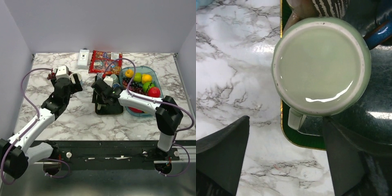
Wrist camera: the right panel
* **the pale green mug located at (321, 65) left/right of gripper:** Right
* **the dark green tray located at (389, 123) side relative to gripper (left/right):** Right
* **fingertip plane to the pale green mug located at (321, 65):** 0.6 in
